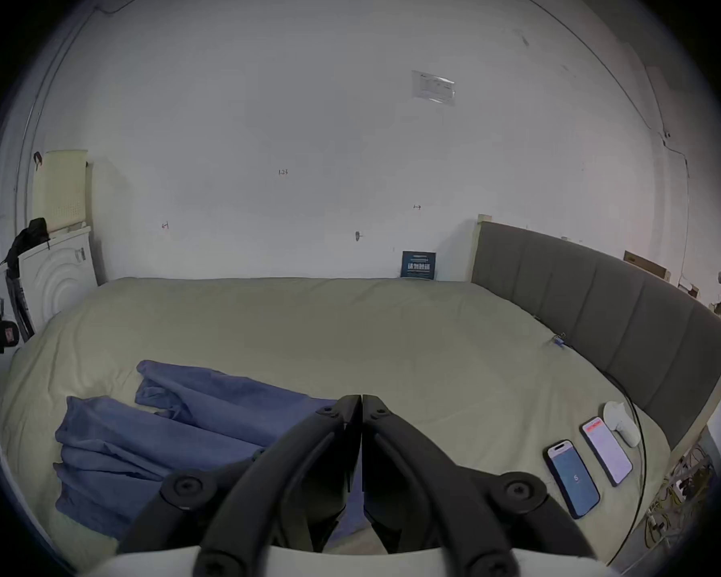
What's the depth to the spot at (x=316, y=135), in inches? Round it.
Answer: Maybe 33 in.
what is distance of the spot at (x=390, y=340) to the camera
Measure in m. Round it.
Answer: Estimated at 0.54 m.
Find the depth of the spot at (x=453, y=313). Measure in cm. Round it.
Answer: It's about 69 cm away.
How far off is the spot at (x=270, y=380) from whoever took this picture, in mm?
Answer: The depth is 384 mm.
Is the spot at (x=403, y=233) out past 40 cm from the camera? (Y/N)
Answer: Y
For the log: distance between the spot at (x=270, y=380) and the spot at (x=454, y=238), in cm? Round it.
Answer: Estimated: 104 cm.
